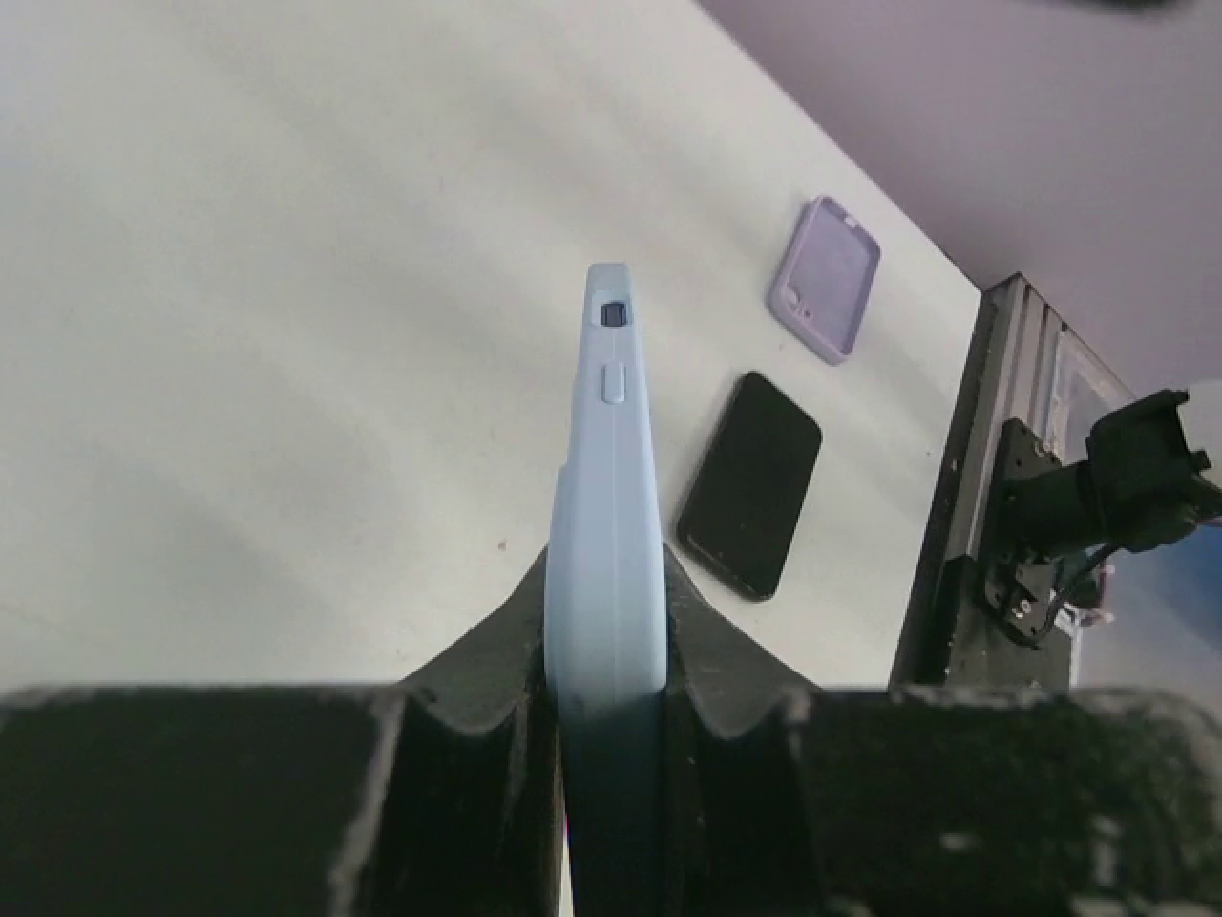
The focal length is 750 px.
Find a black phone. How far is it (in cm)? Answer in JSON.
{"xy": [749, 484], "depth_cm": 44.6}
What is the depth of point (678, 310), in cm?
48.2
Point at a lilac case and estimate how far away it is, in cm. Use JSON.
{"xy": [825, 281], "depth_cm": 57.5}
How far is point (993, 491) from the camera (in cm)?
57.3
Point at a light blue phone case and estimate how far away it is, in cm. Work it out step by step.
Location: (608, 461)
Endpoints: (545, 590), (665, 590)
Span in the image = 665 - 545 = 120 px
Actual span ≈ 1.5 cm
Depth = focal length * actual span / span in the image = 750 * 1.5 / 120 = 9.4 cm
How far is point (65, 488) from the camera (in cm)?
27.6
